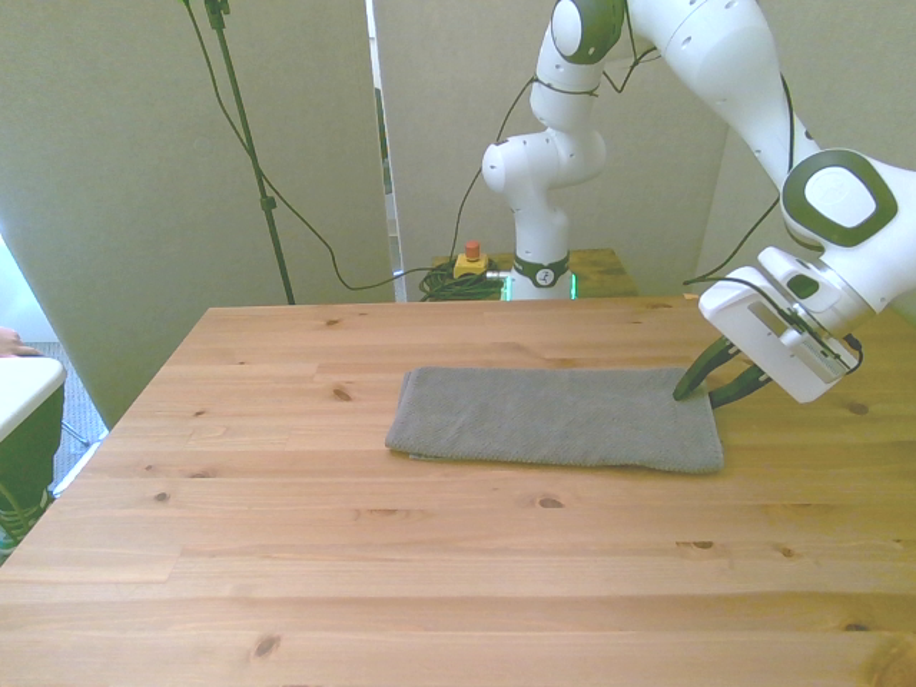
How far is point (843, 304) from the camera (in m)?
0.59
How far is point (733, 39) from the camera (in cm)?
63.5
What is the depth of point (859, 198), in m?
0.57
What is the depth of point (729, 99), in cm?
68.9
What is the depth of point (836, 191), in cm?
58.0
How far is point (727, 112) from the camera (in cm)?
71.1
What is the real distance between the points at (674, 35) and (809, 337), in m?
0.39
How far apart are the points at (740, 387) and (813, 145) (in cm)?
31.7
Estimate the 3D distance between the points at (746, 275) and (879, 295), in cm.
12.7
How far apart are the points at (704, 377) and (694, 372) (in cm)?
1.2
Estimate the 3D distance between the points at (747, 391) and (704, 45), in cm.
41.4
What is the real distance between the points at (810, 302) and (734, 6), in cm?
34.5
